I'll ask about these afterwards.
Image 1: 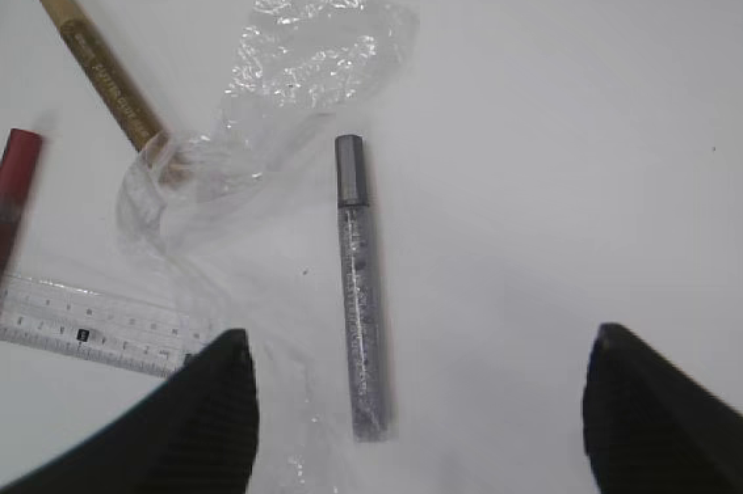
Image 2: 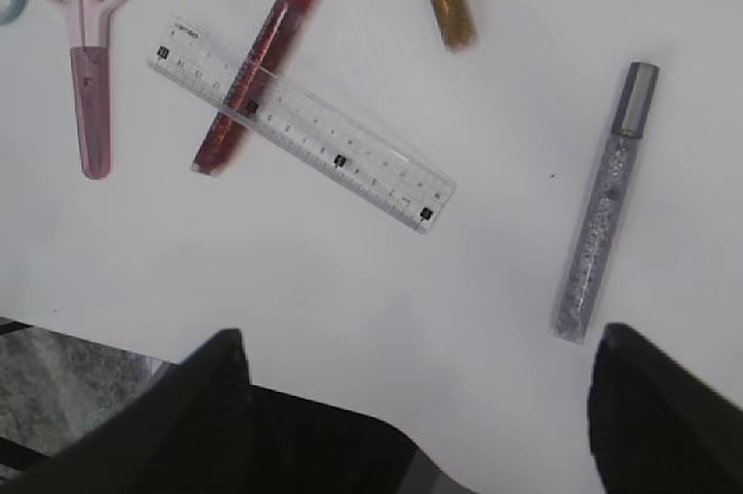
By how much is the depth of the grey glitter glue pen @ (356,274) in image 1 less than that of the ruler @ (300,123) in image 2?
4.5 centimetres.

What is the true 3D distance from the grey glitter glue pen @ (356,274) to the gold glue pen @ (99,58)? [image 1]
16.3 centimetres.

